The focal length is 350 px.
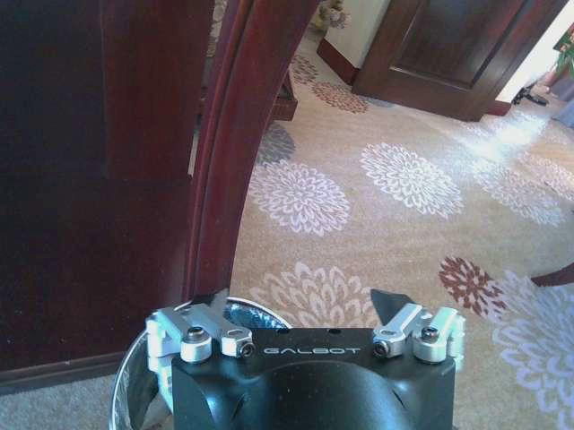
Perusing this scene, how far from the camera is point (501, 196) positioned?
1.484 m

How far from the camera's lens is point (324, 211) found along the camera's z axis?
103.6cm

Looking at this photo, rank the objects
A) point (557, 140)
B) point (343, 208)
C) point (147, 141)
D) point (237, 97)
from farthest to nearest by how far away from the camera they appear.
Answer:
1. point (557, 140)
2. point (343, 208)
3. point (147, 141)
4. point (237, 97)

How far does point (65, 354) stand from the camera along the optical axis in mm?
515

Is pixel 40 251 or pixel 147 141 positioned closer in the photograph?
pixel 40 251

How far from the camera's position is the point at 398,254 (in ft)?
3.295

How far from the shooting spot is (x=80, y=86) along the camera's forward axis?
629 millimetres

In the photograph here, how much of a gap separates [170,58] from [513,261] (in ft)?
3.910

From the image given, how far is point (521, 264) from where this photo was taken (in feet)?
3.806

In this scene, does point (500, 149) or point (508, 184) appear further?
point (500, 149)

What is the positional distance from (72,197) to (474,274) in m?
1.083

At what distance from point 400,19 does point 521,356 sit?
4.816 ft

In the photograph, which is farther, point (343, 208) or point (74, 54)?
point (343, 208)

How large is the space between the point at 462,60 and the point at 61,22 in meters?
1.849

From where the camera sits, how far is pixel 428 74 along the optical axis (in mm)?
1821

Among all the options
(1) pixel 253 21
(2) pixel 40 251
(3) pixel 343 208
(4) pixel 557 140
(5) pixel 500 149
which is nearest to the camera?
(1) pixel 253 21

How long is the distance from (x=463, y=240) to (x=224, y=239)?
0.955m

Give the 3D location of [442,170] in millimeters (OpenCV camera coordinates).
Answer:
(677, -196, 1482)

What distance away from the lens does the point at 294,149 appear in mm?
1233

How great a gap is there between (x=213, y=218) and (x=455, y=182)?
1276mm

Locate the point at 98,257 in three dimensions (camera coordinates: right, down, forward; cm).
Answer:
(-33.8, 7.5, 63.7)

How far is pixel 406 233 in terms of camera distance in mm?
1091

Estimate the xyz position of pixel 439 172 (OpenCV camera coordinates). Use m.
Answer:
(0.651, -0.185, 1.459)
